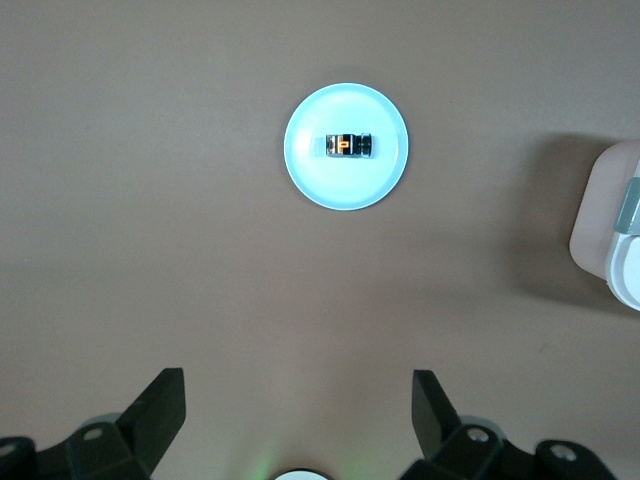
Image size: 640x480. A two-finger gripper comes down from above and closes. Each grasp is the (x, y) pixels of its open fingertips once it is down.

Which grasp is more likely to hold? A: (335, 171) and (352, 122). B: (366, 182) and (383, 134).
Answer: A

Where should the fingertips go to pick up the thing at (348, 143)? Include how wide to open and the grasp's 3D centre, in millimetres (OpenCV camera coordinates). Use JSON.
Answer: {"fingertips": [[348, 129], [348, 163]], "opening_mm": 50, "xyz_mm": [38, -147, 585]}

